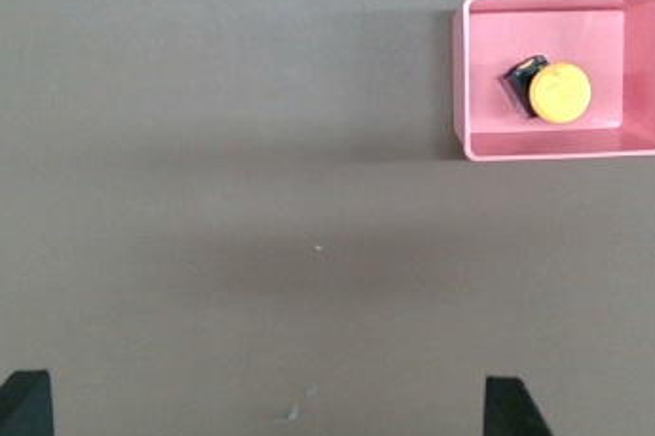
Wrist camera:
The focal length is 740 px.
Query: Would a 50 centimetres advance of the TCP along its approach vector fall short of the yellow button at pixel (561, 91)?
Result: No
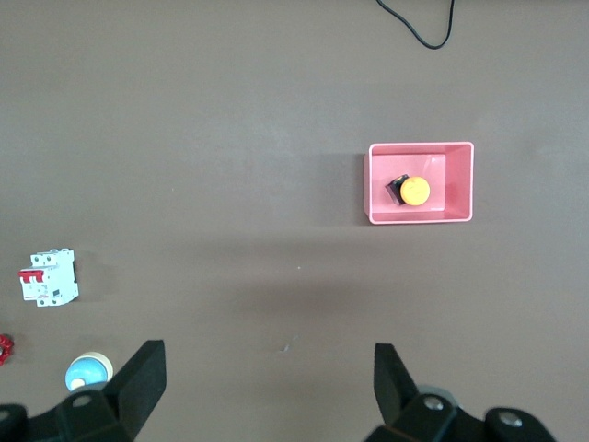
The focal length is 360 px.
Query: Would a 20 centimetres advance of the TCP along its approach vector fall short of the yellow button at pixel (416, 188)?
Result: Yes
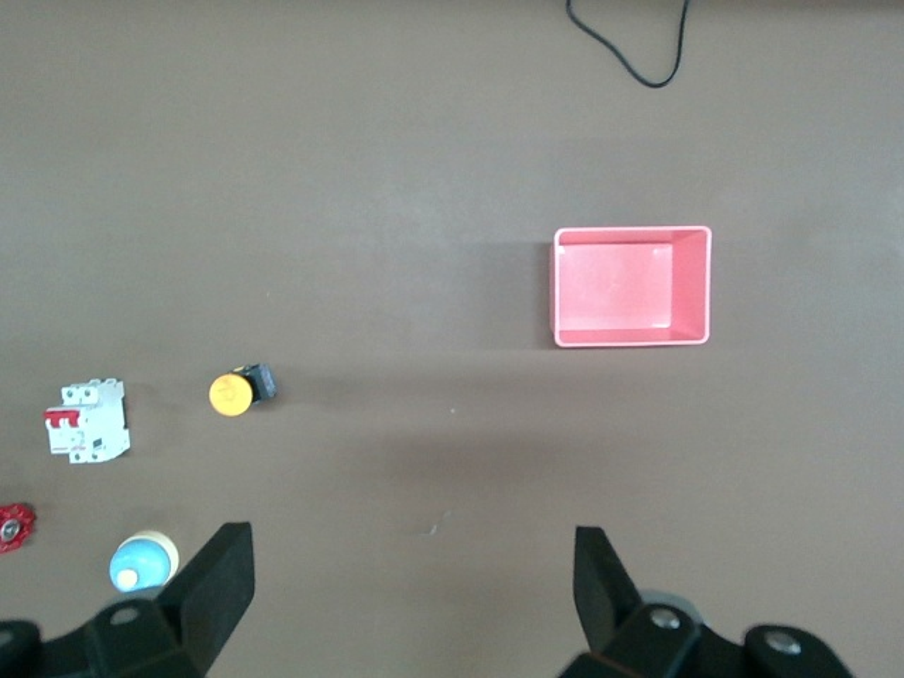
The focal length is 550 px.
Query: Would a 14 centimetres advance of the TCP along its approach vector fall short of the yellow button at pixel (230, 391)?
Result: Yes
